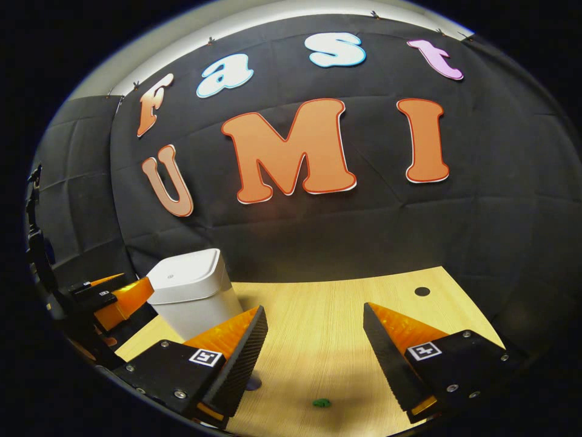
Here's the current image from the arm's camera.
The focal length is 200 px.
Which one is less deep in the scene, the spot at 325,255 or the spot at 284,369?
The spot at 284,369 is in front.
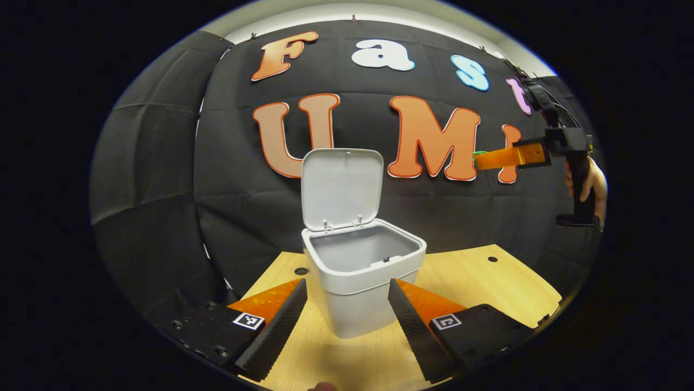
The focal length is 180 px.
Which one is less deep in the scene, the spot at 285,178 or the garbage bin at pixel 360,283?
The garbage bin at pixel 360,283 is in front.
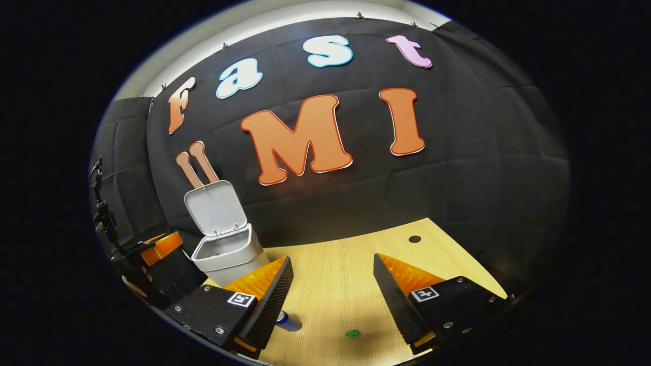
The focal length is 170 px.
Which one is less deep in the scene, the spot at 357,90 or the spot at 461,189?
The spot at 357,90 is in front.
